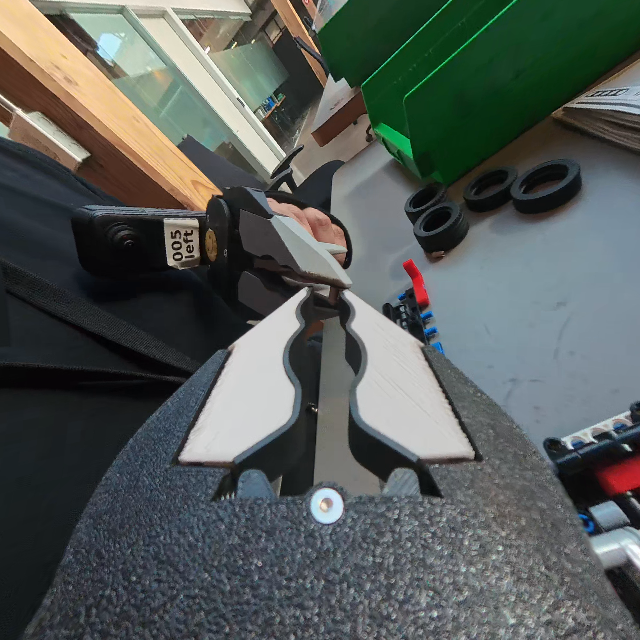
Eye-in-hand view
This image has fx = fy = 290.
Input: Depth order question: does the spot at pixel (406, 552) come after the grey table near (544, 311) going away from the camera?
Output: No
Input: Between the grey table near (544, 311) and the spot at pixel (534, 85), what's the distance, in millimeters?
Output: Straight-line distance, the grey table near (544, 311) to the spot at pixel (534, 85): 225 mm.
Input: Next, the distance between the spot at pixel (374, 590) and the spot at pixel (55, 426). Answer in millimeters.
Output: Between the spot at pixel (374, 590) and the spot at pixel (55, 426), the distance is 217 mm.
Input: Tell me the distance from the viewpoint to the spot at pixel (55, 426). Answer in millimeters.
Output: The spot at pixel (55, 426) is at a depth of 180 mm.
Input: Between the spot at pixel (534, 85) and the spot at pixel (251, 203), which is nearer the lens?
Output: Of the spot at pixel (251, 203) and the spot at pixel (534, 85), the shallower in depth is the spot at pixel (251, 203).
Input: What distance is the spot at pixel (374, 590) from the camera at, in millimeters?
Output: Measured from the camera, the spot at pixel (374, 590) is 42 mm away.
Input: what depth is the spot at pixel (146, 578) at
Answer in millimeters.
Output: The spot at pixel (146, 578) lies at roughly 44 mm from the camera.
